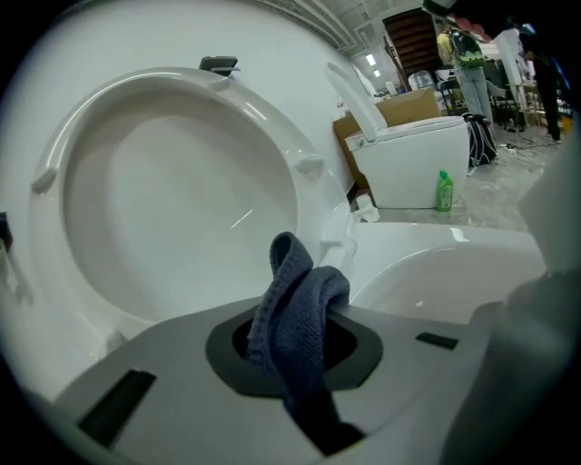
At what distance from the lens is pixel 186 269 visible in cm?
11.7

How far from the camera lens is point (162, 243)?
4.21 inches

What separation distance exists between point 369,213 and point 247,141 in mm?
855

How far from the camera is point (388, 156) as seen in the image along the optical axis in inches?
22.85

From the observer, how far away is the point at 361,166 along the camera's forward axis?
28.49 inches

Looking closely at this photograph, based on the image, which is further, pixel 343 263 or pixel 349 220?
pixel 349 220

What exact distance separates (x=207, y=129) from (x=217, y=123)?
0.064ft

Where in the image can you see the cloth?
(300, 304)

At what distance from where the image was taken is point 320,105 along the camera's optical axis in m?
0.858

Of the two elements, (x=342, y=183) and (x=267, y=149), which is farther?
(x=342, y=183)

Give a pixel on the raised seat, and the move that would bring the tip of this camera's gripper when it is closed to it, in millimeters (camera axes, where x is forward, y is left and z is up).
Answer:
[273, 137], offset (79, 34, 198)

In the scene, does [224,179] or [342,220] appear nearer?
[224,179]

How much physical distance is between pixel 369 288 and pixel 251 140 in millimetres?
245

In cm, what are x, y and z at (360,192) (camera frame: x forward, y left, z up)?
(112.5, -63.0, 33.2)

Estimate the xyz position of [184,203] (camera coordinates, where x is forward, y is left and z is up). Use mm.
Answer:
(126, 115, 29)

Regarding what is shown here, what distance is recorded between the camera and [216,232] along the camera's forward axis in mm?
142

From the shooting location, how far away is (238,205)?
16.1cm

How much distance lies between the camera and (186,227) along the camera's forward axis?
0.125 m

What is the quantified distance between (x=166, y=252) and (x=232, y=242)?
0.234ft
